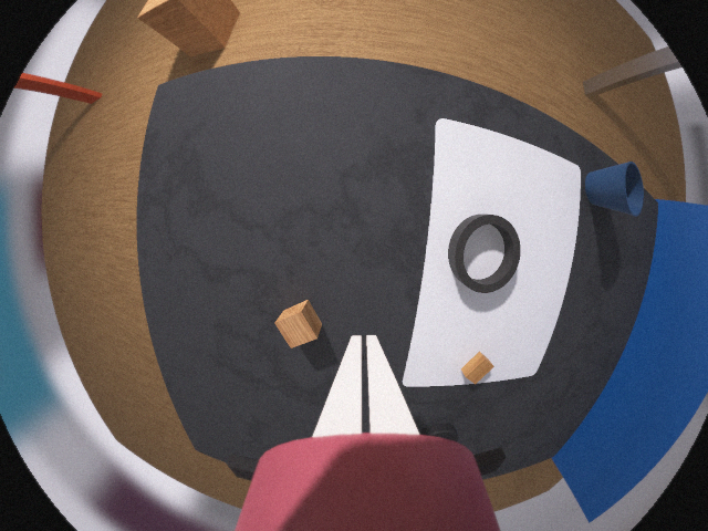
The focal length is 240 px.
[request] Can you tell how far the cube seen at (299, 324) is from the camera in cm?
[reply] 27.3 centimeters from the camera.
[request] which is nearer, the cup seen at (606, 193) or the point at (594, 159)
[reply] The cup seen at (606, 193), it seems.
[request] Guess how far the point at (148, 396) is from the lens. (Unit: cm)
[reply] 148.4 centimeters, roughly.
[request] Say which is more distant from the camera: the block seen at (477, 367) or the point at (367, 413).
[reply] The point at (367, 413) sits farther back.
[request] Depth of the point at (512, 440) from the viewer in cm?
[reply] The depth is 38.4 centimeters.
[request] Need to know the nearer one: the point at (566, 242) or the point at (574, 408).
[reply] The point at (566, 242) is nearer.
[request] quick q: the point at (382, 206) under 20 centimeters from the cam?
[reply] No.
